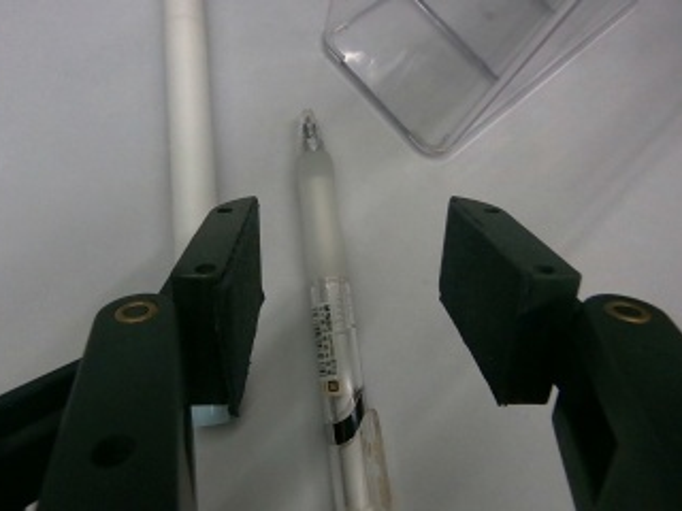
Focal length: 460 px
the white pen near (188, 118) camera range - 13.2 centimeters.
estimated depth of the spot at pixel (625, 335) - 6.7 centimeters.
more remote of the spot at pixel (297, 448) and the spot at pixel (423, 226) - The spot at pixel (423, 226).
